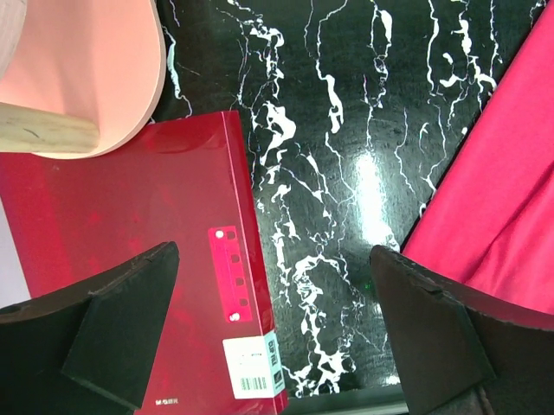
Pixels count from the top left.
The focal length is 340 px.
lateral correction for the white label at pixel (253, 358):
Left
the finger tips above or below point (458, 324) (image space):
Above
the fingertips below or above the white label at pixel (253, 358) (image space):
Above
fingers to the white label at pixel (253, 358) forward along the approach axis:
2.6 cm
